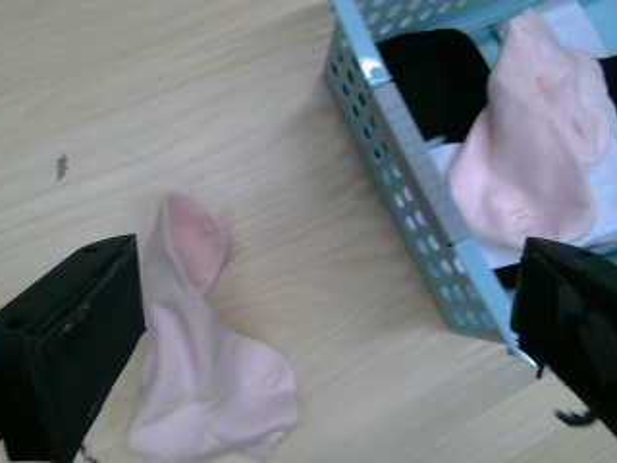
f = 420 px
Query: How much does the pale pink sock at x=540, y=130 measure along its longest side?
a: 29 millimetres
b: 126 millimetres
c: 14 millimetres
d: 60 millimetres
Result: b
Query: Estimate how far the pale pink sock at x=540, y=130 lies from the light blue plastic basket at x=471, y=319 in the physical scene.
a: 115 millimetres
b: 170 millimetres
Result: a
Query: Give me the range from the camera to the light blue plastic basket.
a: 226 millimetres
b: 869 millimetres
c: 443 millimetres
d: 115 millimetres
Result: a
